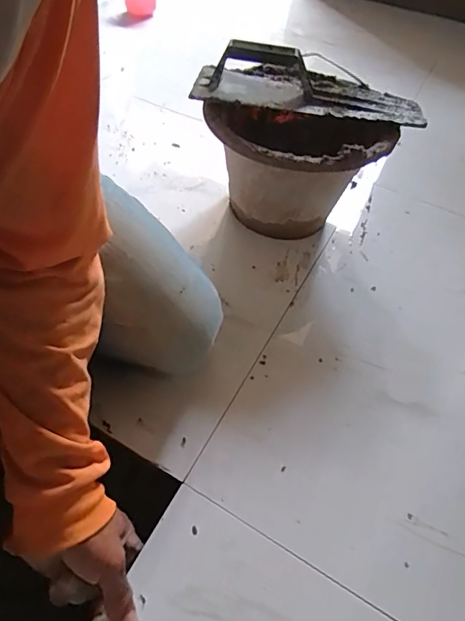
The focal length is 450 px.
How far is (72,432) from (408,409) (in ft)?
1.200

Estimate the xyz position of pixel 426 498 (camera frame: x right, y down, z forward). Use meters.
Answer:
(0.187, 0.180, 0.458)

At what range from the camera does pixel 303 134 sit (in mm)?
727

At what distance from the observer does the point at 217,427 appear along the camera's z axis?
0.479m

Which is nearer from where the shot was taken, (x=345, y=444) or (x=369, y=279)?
(x=345, y=444)

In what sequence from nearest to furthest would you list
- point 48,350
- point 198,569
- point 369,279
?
point 48,350 → point 198,569 → point 369,279

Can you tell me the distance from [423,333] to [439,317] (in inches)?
1.73

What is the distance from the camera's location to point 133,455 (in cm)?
44.6

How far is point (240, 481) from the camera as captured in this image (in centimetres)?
44.4

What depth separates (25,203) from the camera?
0.272 metres

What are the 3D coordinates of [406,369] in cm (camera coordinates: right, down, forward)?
(20.8, 6.9, 55.7)

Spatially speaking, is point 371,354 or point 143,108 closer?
point 371,354

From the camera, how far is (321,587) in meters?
0.398

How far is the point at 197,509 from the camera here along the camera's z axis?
0.421m

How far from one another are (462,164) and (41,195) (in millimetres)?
899

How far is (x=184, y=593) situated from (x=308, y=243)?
0.477 meters

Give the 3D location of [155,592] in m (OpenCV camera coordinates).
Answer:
(-0.063, 0.228, 0.377)

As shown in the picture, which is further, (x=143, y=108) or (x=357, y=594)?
(x=143, y=108)

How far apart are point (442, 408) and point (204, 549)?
30.6 centimetres

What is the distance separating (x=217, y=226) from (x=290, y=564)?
0.465 metres

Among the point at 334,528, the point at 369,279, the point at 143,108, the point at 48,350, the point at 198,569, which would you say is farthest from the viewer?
the point at 143,108

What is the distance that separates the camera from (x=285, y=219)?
635 millimetres

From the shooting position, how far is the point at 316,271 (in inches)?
25.04
